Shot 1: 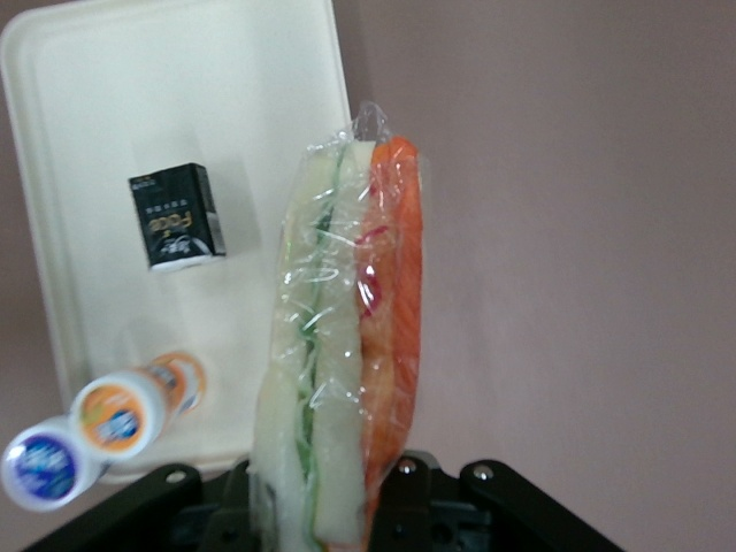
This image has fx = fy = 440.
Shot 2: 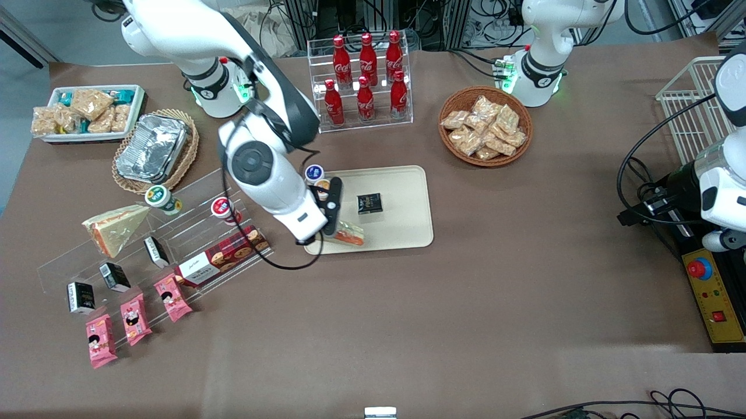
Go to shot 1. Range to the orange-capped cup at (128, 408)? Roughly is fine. Around 28 cm
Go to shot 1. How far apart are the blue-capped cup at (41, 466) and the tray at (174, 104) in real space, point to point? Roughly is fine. Around 27 cm
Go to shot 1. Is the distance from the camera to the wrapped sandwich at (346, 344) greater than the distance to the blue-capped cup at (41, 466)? No
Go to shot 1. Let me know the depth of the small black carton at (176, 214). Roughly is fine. Around 32 cm
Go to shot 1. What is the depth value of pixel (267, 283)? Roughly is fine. Around 35 cm
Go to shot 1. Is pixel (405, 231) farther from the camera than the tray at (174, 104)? No
